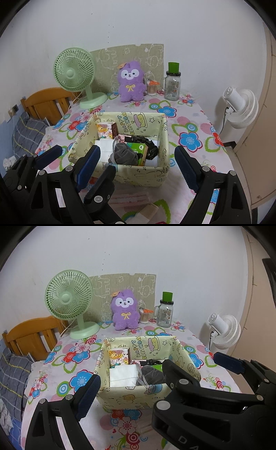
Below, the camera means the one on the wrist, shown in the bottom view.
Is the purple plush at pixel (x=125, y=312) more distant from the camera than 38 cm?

yes

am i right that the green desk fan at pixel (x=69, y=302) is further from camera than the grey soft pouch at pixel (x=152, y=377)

yes

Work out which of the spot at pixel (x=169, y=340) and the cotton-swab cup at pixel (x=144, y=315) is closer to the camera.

spot at pixel (x=169, y=340)

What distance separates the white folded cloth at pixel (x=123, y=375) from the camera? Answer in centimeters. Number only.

23.1

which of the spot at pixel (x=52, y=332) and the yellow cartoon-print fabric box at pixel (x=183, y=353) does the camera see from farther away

spot at pixel (x=52, y=332)

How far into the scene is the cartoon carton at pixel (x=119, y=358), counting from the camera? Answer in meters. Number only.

0.261

